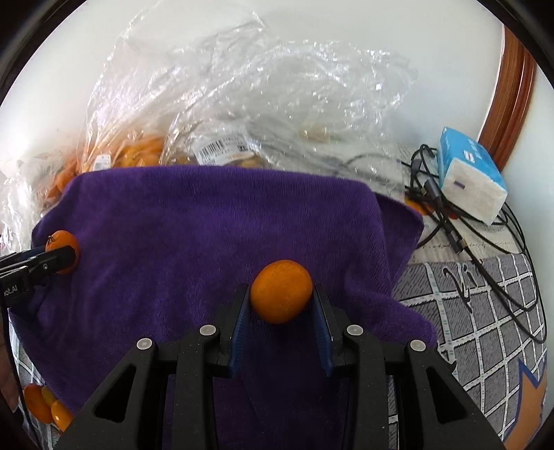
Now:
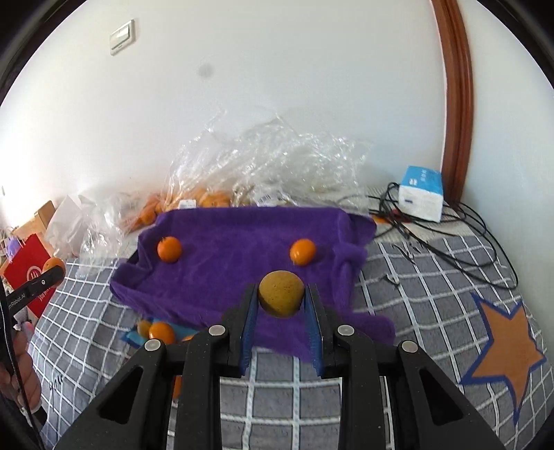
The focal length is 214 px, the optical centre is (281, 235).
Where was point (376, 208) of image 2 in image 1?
[408, 182]
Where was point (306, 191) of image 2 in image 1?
[292, 137]
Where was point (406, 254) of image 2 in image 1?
[461, 289]
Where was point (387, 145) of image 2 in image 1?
[423, 90]
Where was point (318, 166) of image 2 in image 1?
[317, 96]
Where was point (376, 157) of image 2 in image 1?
[405, 103]
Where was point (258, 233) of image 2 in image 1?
[194, 220]
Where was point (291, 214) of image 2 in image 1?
[259, 185]
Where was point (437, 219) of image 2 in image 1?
[489, 221]
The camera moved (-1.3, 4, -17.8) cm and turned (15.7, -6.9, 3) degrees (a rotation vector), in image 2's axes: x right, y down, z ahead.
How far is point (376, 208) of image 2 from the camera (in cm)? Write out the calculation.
Match in image 1: (408, 182)
Lens distortion: too large to triangulate
Depth by eye ≈ 38.1 cm
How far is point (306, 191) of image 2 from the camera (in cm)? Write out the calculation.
Match in image 1: (292, 137)
Lens distortion: too large to triangulate
Depth by eye ≈ 39.0 cm
